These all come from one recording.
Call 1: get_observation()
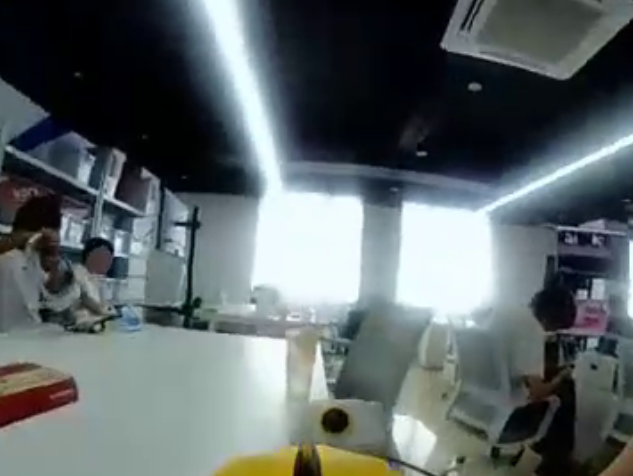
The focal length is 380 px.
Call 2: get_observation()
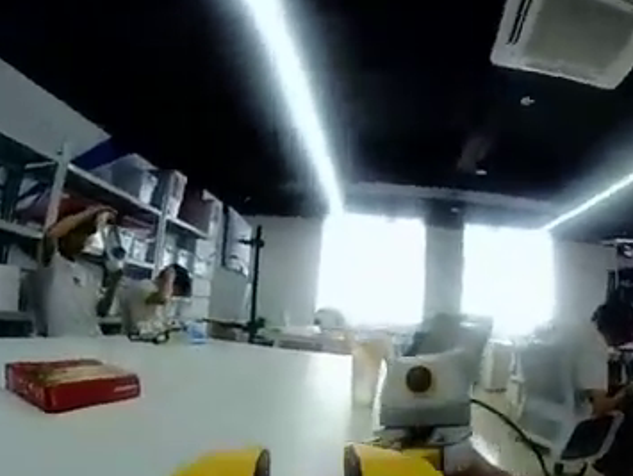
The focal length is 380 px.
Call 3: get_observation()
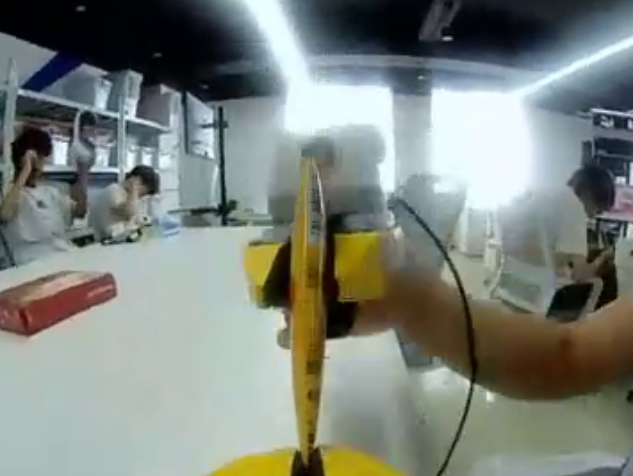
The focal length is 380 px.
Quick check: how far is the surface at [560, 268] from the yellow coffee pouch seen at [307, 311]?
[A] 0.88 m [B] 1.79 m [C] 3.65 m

B

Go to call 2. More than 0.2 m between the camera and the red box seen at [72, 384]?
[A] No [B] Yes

B

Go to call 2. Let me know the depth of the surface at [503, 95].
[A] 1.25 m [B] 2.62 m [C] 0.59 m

B

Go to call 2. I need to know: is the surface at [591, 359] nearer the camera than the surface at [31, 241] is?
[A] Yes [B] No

A

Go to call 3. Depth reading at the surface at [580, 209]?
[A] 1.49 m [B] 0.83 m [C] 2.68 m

A

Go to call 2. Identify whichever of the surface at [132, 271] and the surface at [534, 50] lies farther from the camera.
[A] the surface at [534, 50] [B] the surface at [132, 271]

B

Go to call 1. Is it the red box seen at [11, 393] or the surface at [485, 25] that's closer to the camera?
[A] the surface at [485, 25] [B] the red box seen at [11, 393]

B

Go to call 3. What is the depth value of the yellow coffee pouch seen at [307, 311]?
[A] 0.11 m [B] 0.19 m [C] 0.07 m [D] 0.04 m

A

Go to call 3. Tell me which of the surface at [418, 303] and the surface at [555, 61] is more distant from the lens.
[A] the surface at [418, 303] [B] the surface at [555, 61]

B

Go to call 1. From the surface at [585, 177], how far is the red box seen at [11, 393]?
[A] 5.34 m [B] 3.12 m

A

